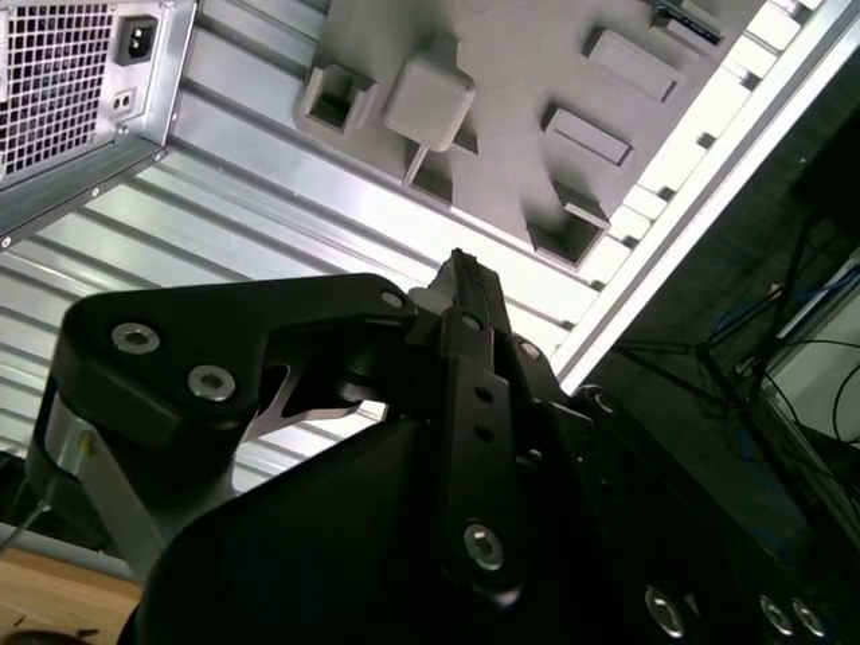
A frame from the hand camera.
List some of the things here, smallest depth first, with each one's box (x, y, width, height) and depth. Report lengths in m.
metal power supply: [0, 0, 196, 249]; 0.262 m
black plastic part: [114, 15, 45, 52]; 0.286 m

